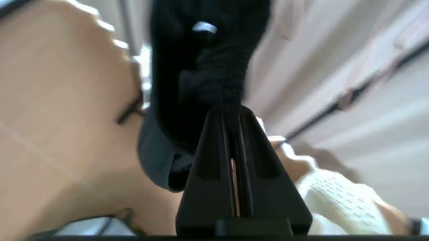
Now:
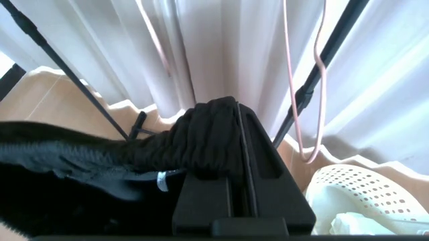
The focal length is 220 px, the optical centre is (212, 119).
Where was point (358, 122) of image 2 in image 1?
[356, 142]
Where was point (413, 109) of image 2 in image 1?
[409, 143]
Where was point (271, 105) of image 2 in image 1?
[288, 103]
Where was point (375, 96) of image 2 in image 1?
[383, 123]
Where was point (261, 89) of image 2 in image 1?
[285, 86]
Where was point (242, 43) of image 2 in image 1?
[295, 39]
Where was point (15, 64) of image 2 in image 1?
out of view
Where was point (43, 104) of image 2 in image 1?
[58, 32]
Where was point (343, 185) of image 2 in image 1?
[322, 192]
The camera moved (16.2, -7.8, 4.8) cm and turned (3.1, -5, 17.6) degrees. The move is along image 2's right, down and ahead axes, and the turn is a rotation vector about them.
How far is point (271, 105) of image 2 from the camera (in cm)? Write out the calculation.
In image 1: (288, 103)
Lens distortion: small
Without the rotation = (288, 103) rotated by (-3.1, 5, -17.6) degrees = (303, 89)
Parallax in x = 303 - 271 = 32 px
Pixels from centre = 303 - 212 = 91 px
Depth = (focal length × move right - pixels from centre × move ahead) / parallax = (220 × 16.2 - 91 × 4.8) / 32 = (3564 - 436.8) / 32 = 3127.2 / 32 = 97.7 cm
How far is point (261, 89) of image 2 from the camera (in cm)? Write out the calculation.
In image 1: (285, 86)
Lens distortion: small
Without the rotation = (285, 86) rotated by (-3.1, 5, -17.6) degrees = (294, 73)
Parallax in x = 294 - 261 = 33 px
Pixels from centre = 294 - 212 = 82 px
Depth = (focal length × move right - pixels from centre × move ahead) / parallax = (220 × 16.2 - 82 × 4.8) / 33 = (3564 - 393.6) / 33 = 3170.4 / 33 = 96.1 cm
